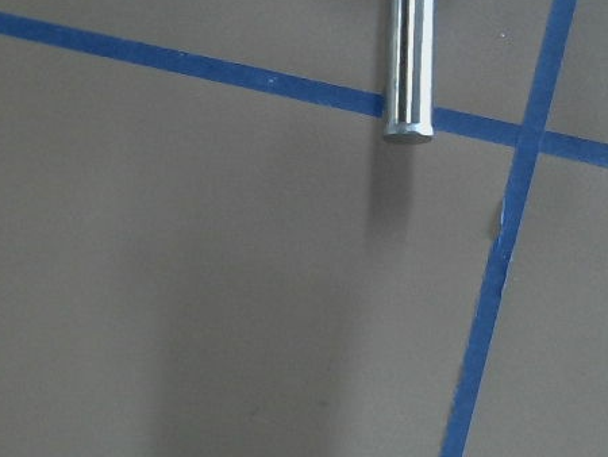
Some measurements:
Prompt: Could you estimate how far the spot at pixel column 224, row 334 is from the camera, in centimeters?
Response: roughly 29.3 cm

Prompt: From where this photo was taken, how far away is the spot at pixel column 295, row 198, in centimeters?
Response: roughly 28.6 cm

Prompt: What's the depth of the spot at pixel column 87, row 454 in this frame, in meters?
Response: roughly 0.305 m

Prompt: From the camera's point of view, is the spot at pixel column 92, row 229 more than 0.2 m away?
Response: yep

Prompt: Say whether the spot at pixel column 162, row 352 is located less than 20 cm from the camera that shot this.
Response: nope

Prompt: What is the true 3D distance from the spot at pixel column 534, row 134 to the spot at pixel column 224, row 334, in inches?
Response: roughly 6.6 in

